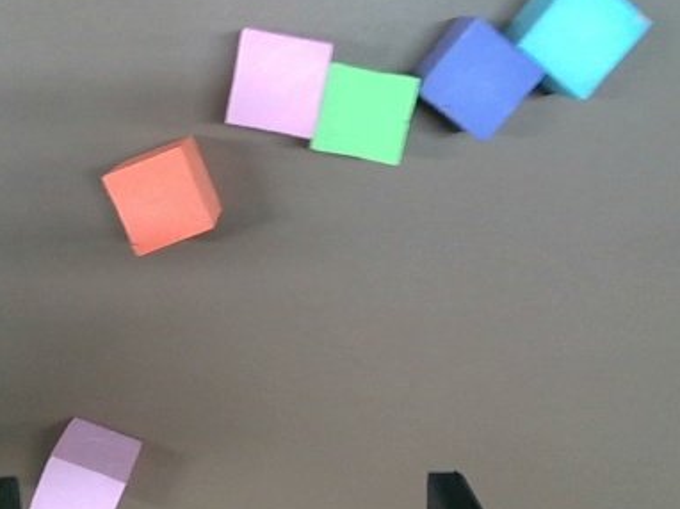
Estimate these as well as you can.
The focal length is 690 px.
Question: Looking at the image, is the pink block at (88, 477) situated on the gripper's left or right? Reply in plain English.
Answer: Confirmed: left.

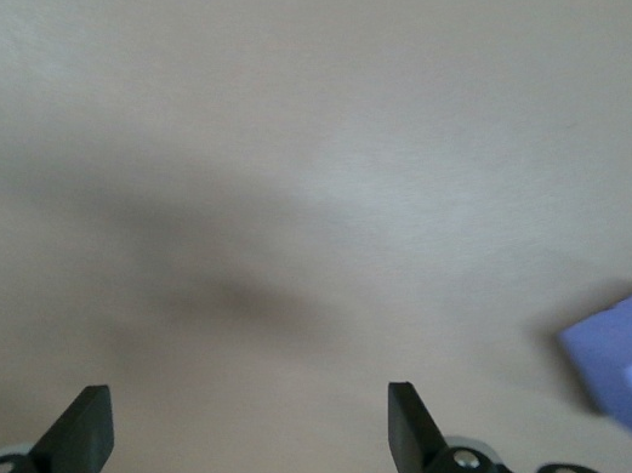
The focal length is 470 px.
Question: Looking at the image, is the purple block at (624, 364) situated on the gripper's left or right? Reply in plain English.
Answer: Confirmed: right.

